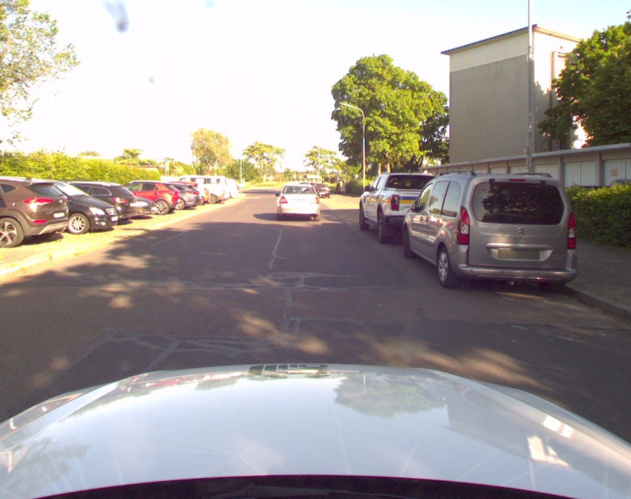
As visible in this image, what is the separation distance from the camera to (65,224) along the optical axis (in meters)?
12.1

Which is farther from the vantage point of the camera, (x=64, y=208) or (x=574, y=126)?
(x=574, y=126)

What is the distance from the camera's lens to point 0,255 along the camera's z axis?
899 centimetres

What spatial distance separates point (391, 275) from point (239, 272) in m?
2.62

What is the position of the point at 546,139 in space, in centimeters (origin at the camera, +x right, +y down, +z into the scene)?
(2251, -1084, 4835)

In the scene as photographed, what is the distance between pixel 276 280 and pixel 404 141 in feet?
135

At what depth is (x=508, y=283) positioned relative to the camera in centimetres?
728

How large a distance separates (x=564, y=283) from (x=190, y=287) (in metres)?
5.65

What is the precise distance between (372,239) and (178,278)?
22.0 feet

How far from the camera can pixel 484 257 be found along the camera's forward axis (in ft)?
23.6

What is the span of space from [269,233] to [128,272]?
6502 millimetres

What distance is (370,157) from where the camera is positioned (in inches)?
1934

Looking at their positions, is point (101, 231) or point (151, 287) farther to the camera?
point (101, 231)

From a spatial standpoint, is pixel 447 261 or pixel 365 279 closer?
pixel 447 261

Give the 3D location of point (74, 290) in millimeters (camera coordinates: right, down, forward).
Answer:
(-3542, 583, 7008)

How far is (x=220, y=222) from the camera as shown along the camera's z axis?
18484 mm

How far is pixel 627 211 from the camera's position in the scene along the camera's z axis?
10.6m

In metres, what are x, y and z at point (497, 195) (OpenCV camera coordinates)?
(2.59, -0.79, 7.13)

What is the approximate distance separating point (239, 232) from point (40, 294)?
8393 mm

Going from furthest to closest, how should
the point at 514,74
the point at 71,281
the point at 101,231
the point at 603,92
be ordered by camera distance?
the point at 514,74 → the point at 603,92 → the point at 101,231 → the point at 71,281

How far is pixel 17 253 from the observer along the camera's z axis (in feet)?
32.0

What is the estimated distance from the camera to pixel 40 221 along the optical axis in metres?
11.1

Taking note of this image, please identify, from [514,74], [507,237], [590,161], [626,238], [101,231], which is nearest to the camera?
[507,237]
